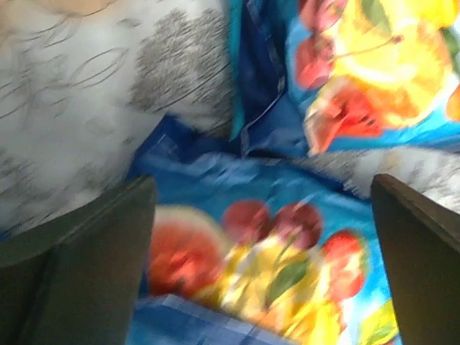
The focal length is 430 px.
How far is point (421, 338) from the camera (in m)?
0.101
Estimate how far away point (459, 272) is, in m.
0.082
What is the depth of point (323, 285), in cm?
17.5
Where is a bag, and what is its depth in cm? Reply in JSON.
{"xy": [265, 250], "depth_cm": 16.9}
